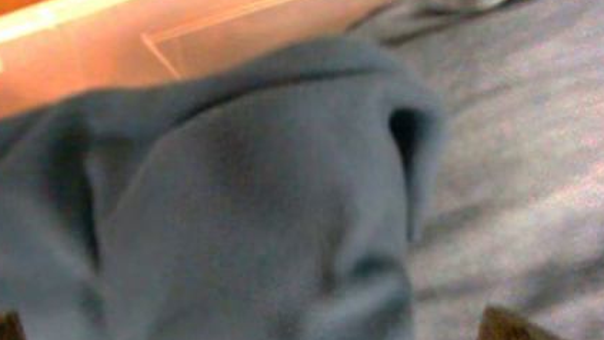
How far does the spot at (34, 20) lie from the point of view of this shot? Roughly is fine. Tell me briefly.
Estimated at 18 cm.
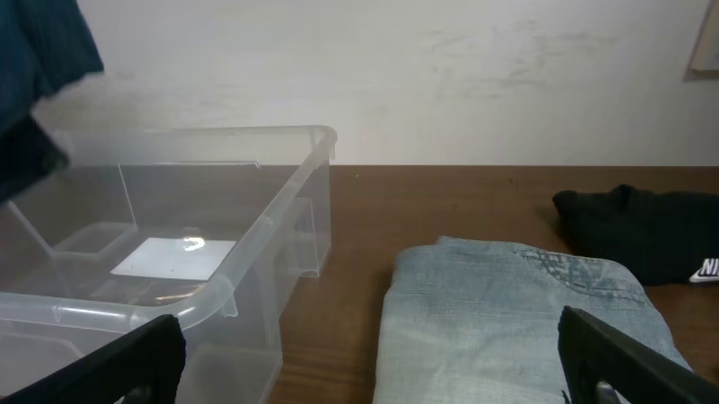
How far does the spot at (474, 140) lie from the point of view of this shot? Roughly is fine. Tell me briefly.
Estimated at 59 cm.
